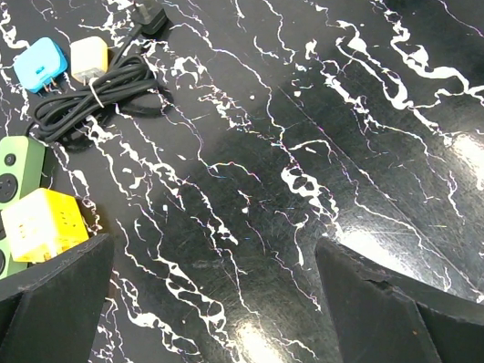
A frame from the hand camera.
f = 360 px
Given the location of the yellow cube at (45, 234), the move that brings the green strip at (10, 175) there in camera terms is 7.3 cm right, 6.5 cm down and 6.3 cm back.
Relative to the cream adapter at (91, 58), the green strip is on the left in the image.
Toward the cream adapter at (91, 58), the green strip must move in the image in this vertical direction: up.
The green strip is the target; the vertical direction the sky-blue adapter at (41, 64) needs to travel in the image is down.
